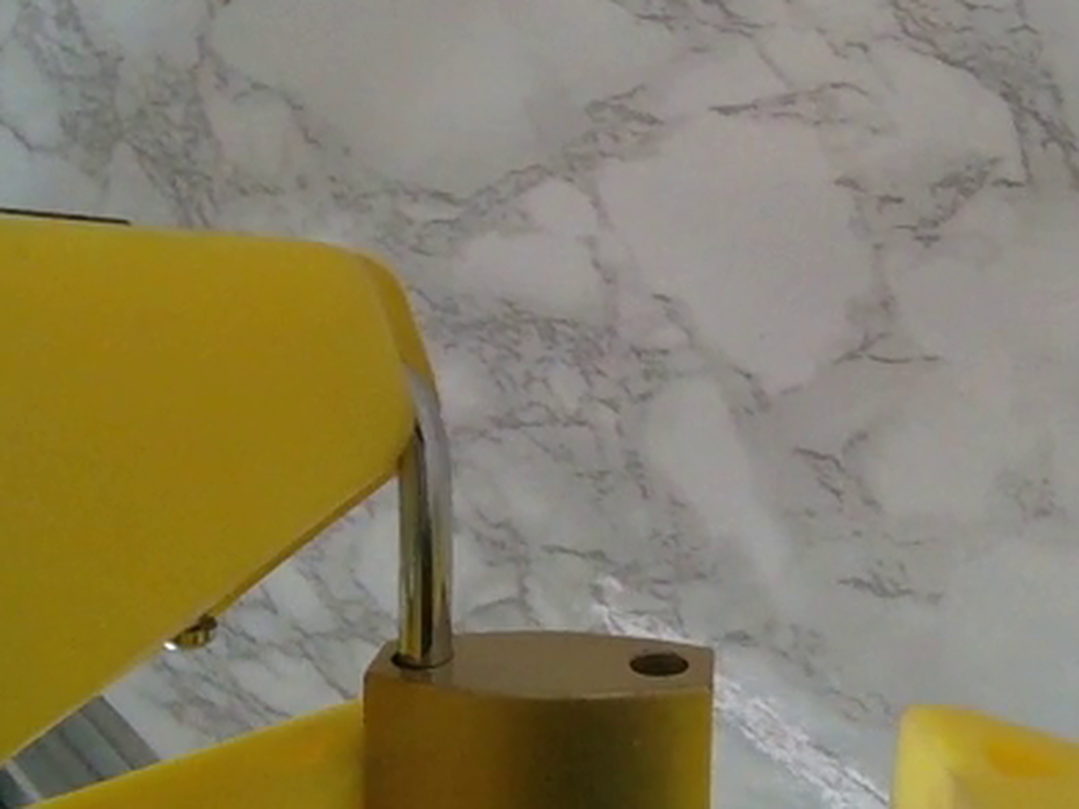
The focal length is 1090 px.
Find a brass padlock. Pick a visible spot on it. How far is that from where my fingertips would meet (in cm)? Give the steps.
Where the fingertips would meet: at (661, 757), depth: about 9.3 cm
Brass padlock: at (535, 791), depth: about 8.1 cm
Ahead = object depth - fingertip depth = 8.1 - 9.3 = -1.2 cm
Right of the fingertips: about -1.0 cm
Down from the fingertips: about -0.2 cm
Total distance = sqrt(ahead^2 + right^2 + down^2) = sqrt((-1.2)^2 + (-1.0)^2 + (-0.2)^2) = 1.6 cm
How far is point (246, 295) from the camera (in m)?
0.065
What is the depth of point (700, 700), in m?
0.088
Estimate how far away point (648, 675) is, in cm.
8.9
